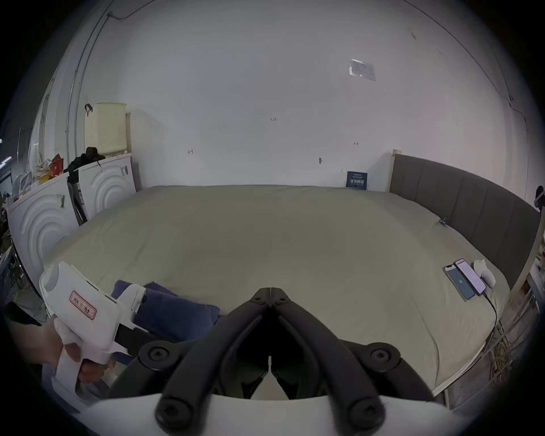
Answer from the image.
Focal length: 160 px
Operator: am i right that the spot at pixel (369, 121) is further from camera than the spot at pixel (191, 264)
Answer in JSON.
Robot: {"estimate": true}
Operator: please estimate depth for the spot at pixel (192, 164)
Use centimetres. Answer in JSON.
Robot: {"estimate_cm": 111.0}
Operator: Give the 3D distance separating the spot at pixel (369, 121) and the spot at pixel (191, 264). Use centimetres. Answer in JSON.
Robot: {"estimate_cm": 135.4}
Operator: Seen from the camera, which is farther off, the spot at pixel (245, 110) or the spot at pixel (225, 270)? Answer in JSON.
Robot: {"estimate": "spot at pixel (245, 110)"}
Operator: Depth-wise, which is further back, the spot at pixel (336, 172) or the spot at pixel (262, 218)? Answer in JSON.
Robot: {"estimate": "spot at pixel (336, 172)"}
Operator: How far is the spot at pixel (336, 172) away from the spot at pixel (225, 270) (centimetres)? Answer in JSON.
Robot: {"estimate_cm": 104.7}
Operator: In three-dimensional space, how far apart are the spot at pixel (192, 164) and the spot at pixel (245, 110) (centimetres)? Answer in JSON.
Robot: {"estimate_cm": 57.1}
